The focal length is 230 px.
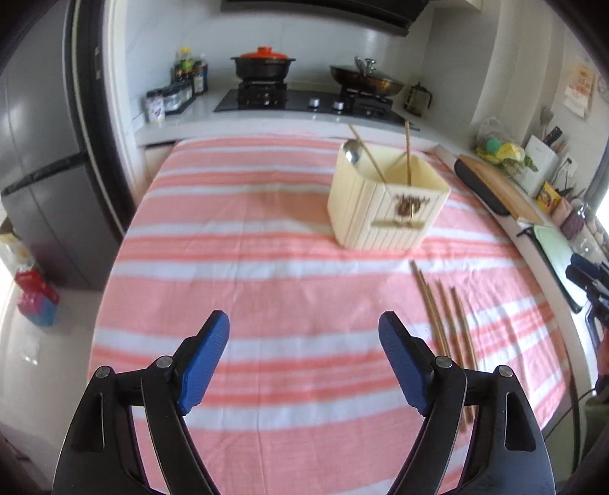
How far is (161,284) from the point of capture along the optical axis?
0.906 ft

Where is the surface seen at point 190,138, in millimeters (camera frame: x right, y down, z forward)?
(-329, -334, 574)

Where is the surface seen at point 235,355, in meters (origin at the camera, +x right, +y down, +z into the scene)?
(-0.074, 0.114, 0.236)

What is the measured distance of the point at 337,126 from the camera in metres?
0.63

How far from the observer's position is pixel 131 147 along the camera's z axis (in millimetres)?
512

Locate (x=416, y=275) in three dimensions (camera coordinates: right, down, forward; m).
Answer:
(0.180, 0.037, 0.340)

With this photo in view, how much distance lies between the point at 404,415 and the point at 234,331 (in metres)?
0.22

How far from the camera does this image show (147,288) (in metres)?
0.27

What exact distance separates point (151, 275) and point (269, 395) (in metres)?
0.22

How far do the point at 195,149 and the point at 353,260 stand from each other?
1.623 feet

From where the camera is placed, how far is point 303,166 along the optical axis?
20.06 inches

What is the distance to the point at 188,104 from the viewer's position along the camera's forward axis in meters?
0.68

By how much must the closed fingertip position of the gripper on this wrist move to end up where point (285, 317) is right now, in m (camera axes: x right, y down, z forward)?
(-0.020, 0.044, 0.145)

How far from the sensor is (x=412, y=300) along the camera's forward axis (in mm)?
309

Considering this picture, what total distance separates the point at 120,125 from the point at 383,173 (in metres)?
0.68

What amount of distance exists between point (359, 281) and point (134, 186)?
0.70 metres

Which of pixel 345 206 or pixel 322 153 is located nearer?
pixel 345 206

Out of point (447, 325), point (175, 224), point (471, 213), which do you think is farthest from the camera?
point (471, 213)

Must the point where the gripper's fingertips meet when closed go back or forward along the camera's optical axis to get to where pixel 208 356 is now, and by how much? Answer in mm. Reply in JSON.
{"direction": "back", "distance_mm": 46}

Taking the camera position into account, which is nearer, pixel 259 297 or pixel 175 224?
pixel 259 297

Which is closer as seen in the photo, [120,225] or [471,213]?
[471,213]

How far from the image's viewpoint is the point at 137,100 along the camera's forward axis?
1.575ft

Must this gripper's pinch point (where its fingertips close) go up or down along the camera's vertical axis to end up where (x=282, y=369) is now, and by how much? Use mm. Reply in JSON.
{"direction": "down", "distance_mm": 92}

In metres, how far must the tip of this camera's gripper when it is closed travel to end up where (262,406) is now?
0.15

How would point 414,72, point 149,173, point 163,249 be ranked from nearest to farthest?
point 163,249
point 149,173
point 414,72

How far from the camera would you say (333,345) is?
0.844 feet

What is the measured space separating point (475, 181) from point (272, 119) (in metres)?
0.64
